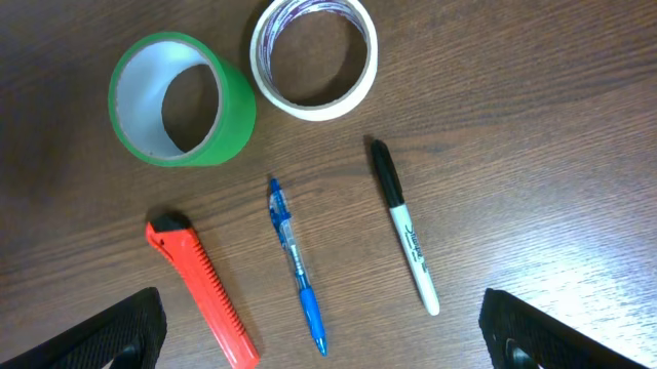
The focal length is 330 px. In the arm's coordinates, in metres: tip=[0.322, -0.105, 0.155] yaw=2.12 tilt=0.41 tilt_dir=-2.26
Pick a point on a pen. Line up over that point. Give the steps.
Pen: at (384, 167)
Spot straight below the gripper: (356, 220)
Error right in the picture ≈ 0.020 m
Error up in the picture ≈ 0.040 m
Picture right, in the arm's axes = (cos(yaw), sin(yaw)) = (cos(2.12), sin(2.12)) = (-0.522, 0.853)
Picture up, in the arm's axes = (-sin(yaw), cos(yaw)) = (-0.853, -0.522)
Move = error right · picture right + error up · picture up = 0.020 · (-0.522, 0.853) + 0.040 · (-0.853, -0.522) = (-0.045, -0.004) m
Target = tip + move = (0.322, -0.105) + (-0.045, -0.004) = (0.277, -0.109) m
Distance to move = √((-0.045)² + (-0.004)²) = 0.045 m
Lined up before the move (within 0.02 m)? 0.045 ≥ 0.02, so no
